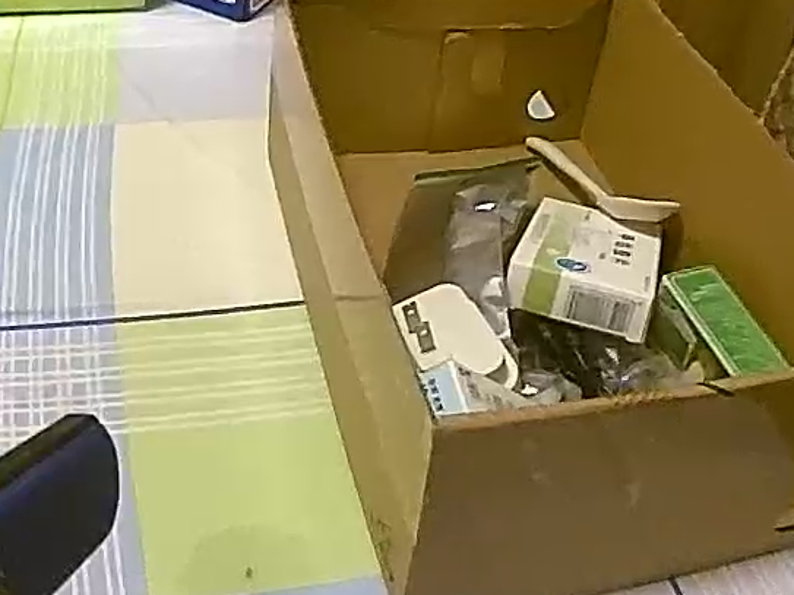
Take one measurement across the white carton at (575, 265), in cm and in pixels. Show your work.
Real size ~ 7.2 cm
Edge pixels: (516, 249), (658, 288)
Apparent size = sqrt((658 - 516)**2 + (288 - 249)**2) = 147 px
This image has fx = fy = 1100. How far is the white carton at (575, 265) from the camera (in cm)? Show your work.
Depth = focal length * real size / apparent size = 1100 * 7.2 / 147 = 53.9 cm
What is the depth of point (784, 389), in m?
0.384
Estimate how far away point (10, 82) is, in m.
0.685
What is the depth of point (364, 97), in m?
0.653
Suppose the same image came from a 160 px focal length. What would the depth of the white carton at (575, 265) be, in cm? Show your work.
Depth = focal length * real size / apparent size = 160 * 7.2 / 147 = 7.8 cm
